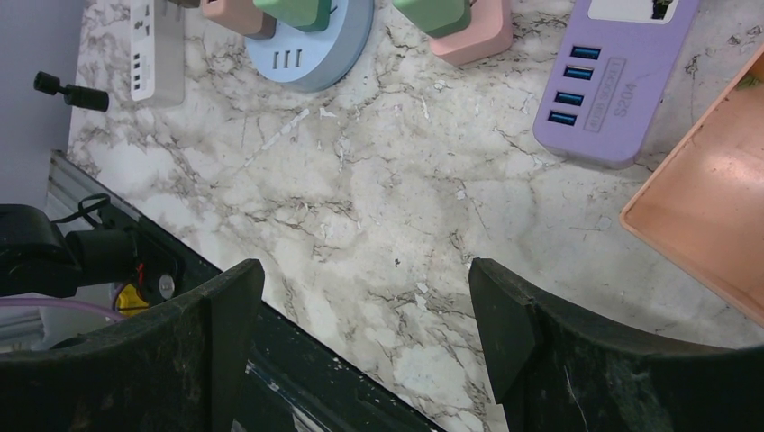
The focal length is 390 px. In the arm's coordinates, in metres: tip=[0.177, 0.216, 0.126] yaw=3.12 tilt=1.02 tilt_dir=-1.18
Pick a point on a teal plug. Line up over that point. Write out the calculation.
Teal plug: at (447, 22)
Spot straight below the gripper: (473, 250)
Error right in the picture ≈ 0.005 m, ignoring height (the point only appears left of the landing spot because of the viewpoint)
Error up in the picture ≈ 0.123 m
Picture right, in the arm's axes = (cos(yaw), sin(yaw)) = (cos(3.12), sin(3.12)) = (-1.000, 0.022)
Picture up, in the arm's axes = (-sin(yaw), cos(yaw)) = (-0.022, -1.000)
Move = error right × picture right + error up × picture up = 0.005 × (-1.000, 0.022) + 0.123 × (-0.022, -1.000) = (-0.008, -0.123) m
New position = tip + move = (0.177, 0.216) + (-0.008, -0.123) = (0.169, 0.093) m
Length of the move = √((-0.008)² + (-0.123)²) = 0.123 m
Lined up before the move (within 0.02 m)? 0.123 ≥ 0.02, so no
